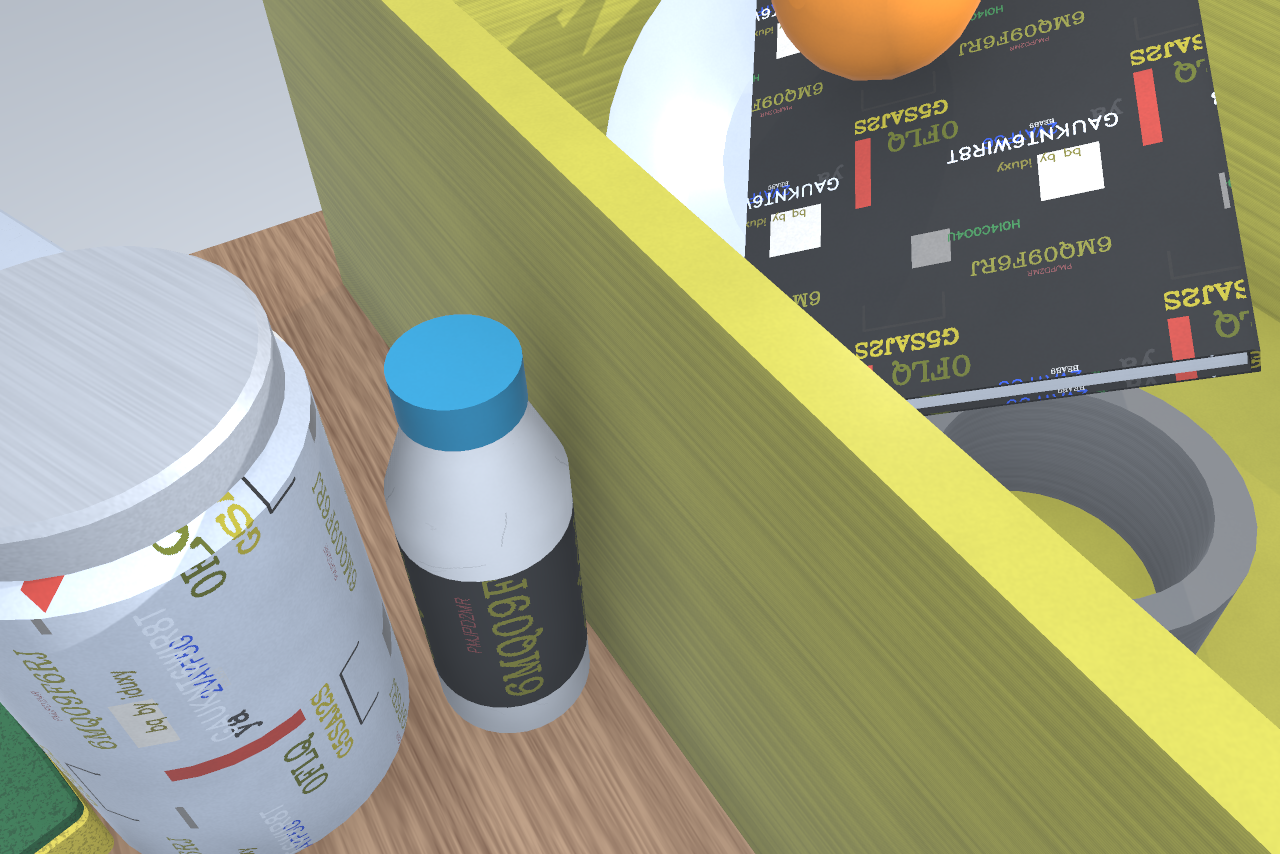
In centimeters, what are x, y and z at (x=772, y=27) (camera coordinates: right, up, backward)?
(4.3, 13.1, -36.8)

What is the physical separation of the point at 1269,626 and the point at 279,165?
204.8 cm

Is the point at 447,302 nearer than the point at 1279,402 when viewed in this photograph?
Yes

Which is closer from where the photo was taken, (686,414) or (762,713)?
(686,414)

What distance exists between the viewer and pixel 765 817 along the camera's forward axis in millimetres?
277

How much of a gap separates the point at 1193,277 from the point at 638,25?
252 millimetres

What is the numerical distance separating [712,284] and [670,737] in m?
0.170

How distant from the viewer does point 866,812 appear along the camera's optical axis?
0.723ft

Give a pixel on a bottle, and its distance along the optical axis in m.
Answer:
(485, 525), 0.255 m

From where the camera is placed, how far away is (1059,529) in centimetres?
36.3

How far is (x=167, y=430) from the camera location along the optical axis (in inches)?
8.17

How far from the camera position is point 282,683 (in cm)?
24.9

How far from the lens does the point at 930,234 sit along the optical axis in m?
0.307

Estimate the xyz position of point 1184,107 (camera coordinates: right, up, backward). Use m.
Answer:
(0.140, 0.082, -0.288)

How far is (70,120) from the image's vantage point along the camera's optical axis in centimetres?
223.3

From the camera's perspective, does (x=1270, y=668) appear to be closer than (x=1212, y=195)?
No

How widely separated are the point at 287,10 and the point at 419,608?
191 millimetres

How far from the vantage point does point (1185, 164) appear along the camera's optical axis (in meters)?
0.282
